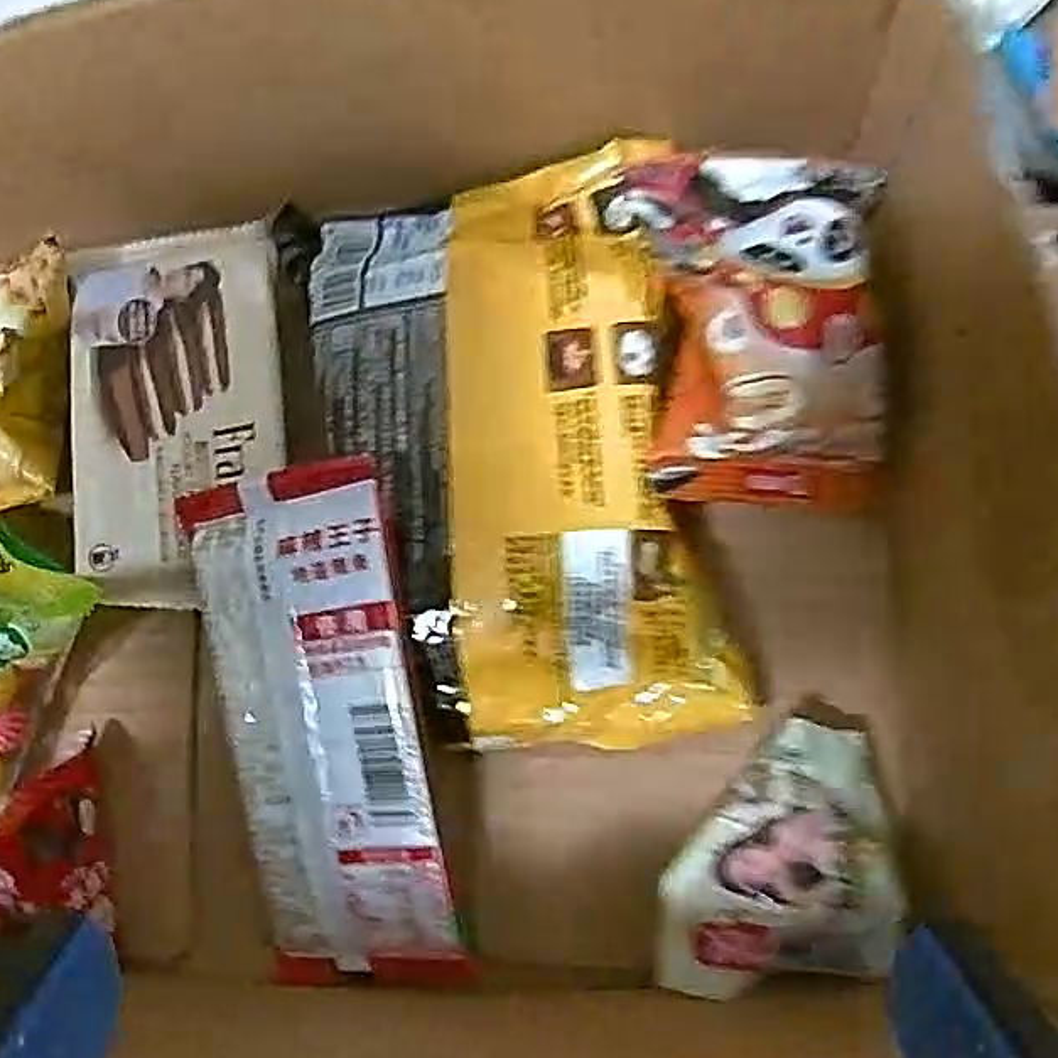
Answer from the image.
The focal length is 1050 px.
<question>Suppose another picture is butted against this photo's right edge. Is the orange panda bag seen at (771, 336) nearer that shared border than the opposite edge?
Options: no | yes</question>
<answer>yes</answer>
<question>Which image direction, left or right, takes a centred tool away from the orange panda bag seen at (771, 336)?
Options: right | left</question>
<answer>left</answer>
